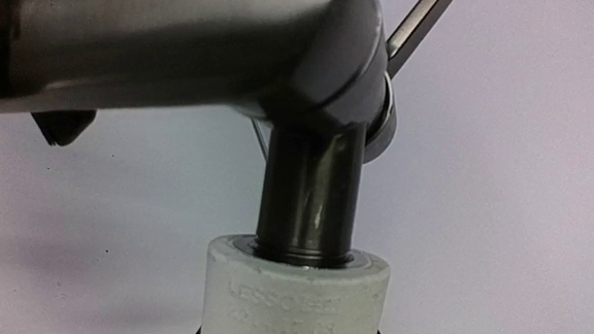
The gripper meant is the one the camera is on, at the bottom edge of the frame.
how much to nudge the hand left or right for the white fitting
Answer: Left 2 mm.
